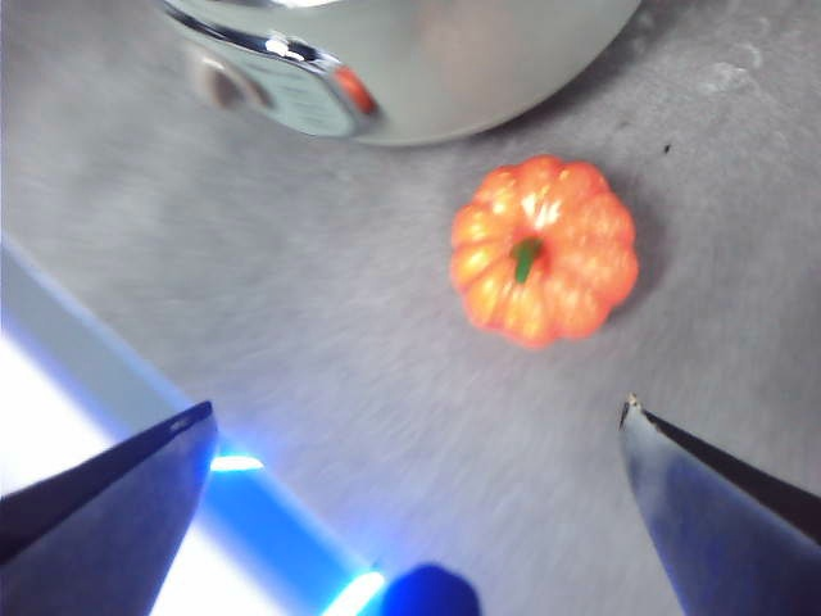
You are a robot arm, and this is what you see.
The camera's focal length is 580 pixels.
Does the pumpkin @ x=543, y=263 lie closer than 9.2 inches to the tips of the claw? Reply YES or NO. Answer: YES
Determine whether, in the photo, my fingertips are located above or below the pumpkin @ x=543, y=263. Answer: below
